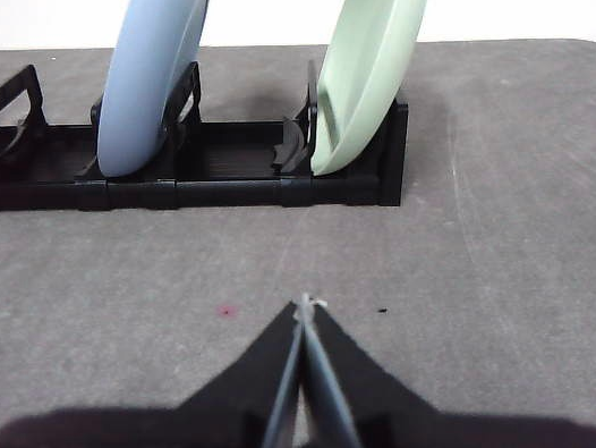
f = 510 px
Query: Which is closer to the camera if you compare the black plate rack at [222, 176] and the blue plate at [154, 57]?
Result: blue plate
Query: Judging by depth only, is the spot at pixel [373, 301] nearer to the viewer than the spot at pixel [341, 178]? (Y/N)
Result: Y
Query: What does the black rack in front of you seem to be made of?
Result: Probably plastic
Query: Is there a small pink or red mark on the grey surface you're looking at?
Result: Yes, there is a small pinkish-red mark on it.
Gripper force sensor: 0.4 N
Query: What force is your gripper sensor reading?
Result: 0.4 N
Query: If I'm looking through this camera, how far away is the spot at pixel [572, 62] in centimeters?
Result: 62.8
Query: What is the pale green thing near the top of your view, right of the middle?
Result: A plate or shallow dish
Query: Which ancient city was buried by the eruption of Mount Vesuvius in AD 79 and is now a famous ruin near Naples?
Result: It was Pompeii, the Roman city near modern Naples.
